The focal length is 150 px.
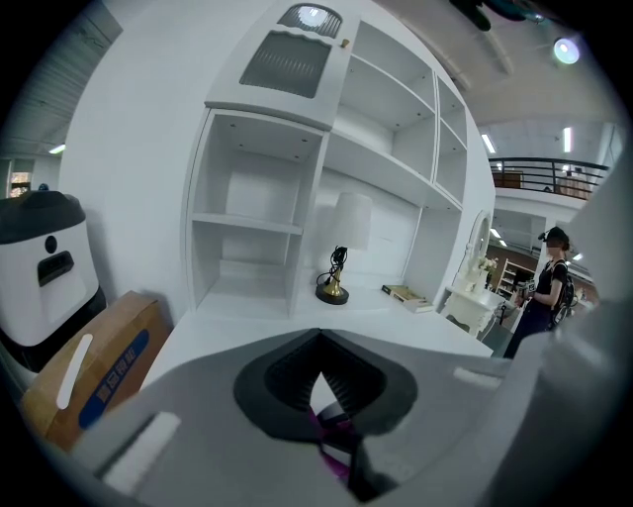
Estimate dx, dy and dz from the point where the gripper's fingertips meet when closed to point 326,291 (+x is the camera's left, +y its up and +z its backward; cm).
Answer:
(-2.2, -8.1, -42.9)

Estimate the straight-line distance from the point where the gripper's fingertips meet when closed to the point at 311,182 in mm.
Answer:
321

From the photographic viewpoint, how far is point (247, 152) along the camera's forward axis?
17.40 inches

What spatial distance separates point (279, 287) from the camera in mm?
545

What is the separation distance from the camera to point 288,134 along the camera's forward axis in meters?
0.304

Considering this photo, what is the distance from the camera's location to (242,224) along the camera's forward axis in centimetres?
30.2

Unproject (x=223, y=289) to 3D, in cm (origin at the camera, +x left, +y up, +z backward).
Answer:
(31.3, -11.3, -43.5)

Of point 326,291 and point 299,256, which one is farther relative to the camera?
point 326,291

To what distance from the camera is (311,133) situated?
289 millimetres

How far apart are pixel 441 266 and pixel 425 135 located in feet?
1.940

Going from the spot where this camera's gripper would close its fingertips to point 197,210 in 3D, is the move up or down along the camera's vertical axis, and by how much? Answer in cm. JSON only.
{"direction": "up", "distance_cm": 15.6}

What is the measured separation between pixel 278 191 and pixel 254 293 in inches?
14.66

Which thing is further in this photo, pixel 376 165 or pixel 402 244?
pixel 402 244

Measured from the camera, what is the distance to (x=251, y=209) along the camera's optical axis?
0.508 m

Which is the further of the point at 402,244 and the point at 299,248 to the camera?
the point at 402,244

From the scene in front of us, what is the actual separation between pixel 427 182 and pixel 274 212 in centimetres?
55.9

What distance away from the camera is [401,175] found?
434 millimetres

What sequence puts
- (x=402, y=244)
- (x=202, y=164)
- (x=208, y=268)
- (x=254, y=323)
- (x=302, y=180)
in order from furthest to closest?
(x=402, y=244)
(x=302, y=180)
(x=208, y=268)
(x=254, y=323)
(x=202, y=164)

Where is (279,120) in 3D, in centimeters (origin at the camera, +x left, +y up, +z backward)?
(8.6, 29.6, -25.6)

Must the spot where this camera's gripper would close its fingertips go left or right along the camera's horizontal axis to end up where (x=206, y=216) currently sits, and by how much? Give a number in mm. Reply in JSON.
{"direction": "left", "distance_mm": 251}

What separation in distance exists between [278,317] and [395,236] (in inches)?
26.82

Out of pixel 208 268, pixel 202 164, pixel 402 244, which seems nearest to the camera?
pixel 202 164

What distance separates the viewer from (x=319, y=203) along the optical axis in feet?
1.903

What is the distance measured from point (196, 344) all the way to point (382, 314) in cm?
58.2

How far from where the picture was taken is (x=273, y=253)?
22.74 inches

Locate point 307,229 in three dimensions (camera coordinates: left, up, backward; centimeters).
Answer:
(2.7, 6.1, -34.6)

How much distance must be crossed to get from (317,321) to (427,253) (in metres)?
0.675
